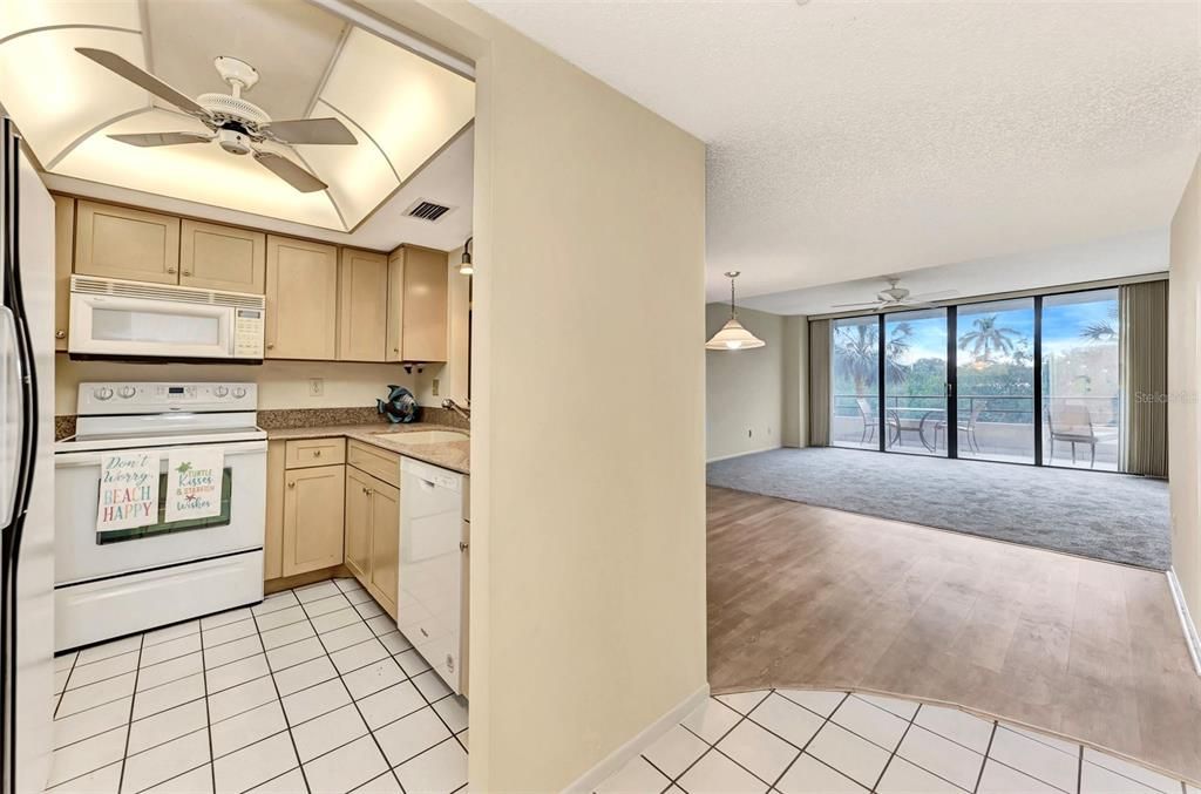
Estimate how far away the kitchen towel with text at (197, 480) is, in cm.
239.6
